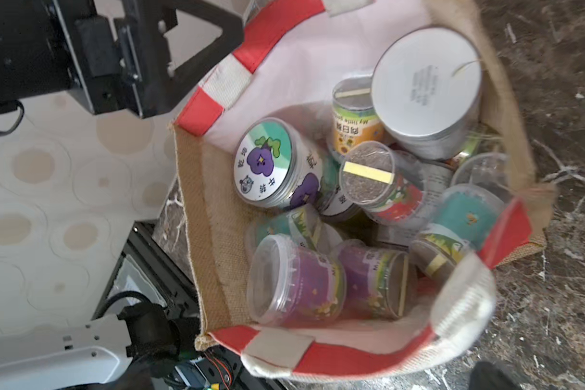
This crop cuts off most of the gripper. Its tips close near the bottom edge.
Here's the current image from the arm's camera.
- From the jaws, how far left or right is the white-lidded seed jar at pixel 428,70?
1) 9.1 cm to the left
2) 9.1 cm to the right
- 2) 9.1 cm to the right
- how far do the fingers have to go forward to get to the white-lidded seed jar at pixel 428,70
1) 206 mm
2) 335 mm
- 1) 206 mm
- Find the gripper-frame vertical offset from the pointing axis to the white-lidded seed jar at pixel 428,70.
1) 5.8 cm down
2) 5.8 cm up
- 2) 5.8 cm up
